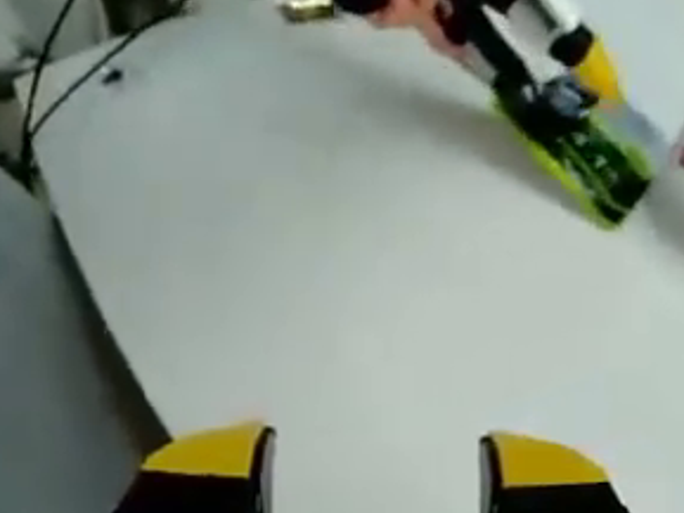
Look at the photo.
The depth of the spot at (571,247) is 271 millimeters.
The depth of the spot at (346,161) is 315 millimeters.
The depth of the spot at (67,367) is 210 millimeters.
The depth of the spot at (375,289) is 249 millimeters.
The depth of the spot at (263,98) is 365 millimeters.
The depth of the spot at (339,438) is 196 millimeters.
